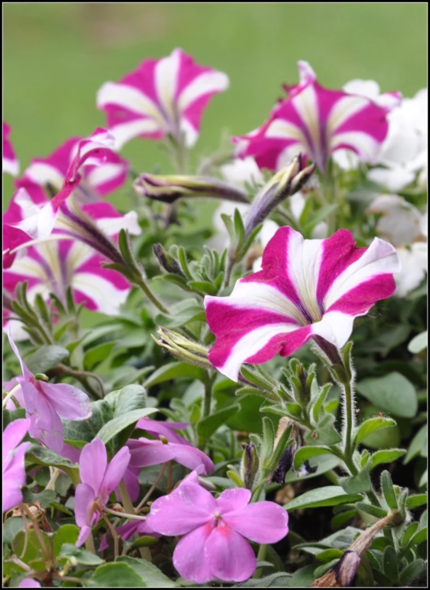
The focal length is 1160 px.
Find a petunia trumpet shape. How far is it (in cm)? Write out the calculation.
Pixel: (299, 298)
Edge pixels: (209, 351), (394, 249)
Size in the image = √((394 − 209)² + (351 − 249)²) = 211 px
Physical size ≈ 6.3 cm
Distance from the camera = focal length × physical size ÷ size in the image = 1160 × 6.3 ÷ 211 = 34.6 cm
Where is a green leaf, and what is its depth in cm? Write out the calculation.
Pixel: (322, 498)
Edge pixels: (283, 506), (360, 494)
Size in the image = √((360 − 283)² + (506 − 494)²) = 78 px
Physical size ≈ 2.4 cm
Distance from the camera = focal length × physical size ÷ size in the image = 1160 × 2.4 ÷ 78 = 35.7 cm
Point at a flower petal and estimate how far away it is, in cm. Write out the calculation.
Pixel: (259, 521)
Edge pixels: (222, 518), (287, 525)
Size in the image = √((287 − 222)² + (525 − 518)²) = 65 px
Physical size ≈ 1.9 cm
Distance from the camera = focal length × physical size ÷ size in the image = 1160 × 1.9 ÷ 65 = 33.9 cm
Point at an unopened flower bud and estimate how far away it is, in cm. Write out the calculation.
Pixel: (185, 187)
Edge pixels: (133, 184), (245, 193)
Size in the image = √((245 − 133)² + (193 − 184)²) = 112 px
Physical size ≈ 4.5 cm
Distance from the camera = focal length × physical size ÷ size in the image = 1160 × 4.5 ÷ 112 = 46.6 cm
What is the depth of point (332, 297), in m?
0.339
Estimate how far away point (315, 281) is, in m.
0.348
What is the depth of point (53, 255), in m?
0.490
